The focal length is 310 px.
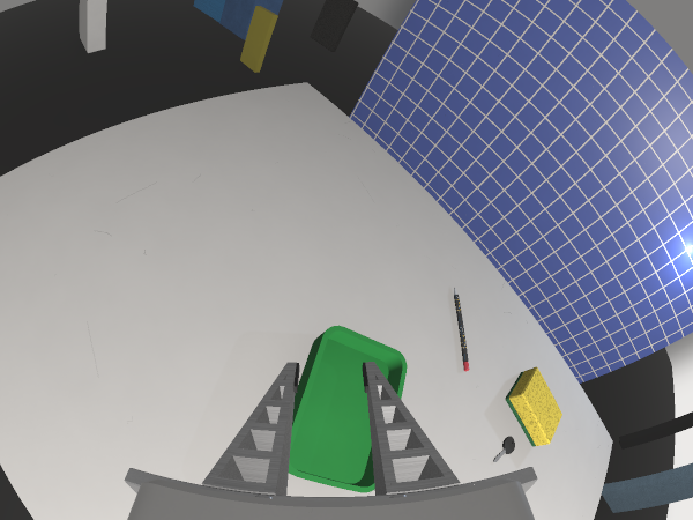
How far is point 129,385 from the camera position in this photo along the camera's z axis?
203mm

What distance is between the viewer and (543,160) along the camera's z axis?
1.877 feet

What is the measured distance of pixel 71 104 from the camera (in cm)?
93.2

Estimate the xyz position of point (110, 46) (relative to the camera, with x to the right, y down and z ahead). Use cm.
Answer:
(-145.4, -134.6, 123.2)

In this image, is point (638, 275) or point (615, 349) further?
point (615, 349)

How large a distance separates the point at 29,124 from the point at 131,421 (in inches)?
61.43

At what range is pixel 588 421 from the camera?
433mm

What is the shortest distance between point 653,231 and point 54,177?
1.039 meters

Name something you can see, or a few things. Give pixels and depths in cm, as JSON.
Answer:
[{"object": "key", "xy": [507, 447], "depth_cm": 32.6}, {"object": "sponge", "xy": [534, 407], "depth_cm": 34.2}, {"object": "pen", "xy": [461, 331], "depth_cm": 38.7}, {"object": "tray", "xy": [338, 409], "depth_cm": 27.3}]

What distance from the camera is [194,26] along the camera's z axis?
5.562 feet

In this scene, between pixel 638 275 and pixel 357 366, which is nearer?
pixel 357 366

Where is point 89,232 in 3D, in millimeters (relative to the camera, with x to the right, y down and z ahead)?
(-263, -27, 244)

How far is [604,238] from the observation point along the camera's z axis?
1.786 ft

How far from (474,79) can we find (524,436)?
0.691m

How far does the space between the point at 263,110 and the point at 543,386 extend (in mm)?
605

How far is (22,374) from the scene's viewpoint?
0.498ft

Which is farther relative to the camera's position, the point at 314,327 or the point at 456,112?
the point at 456,112

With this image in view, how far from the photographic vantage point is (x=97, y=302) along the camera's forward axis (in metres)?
0.221
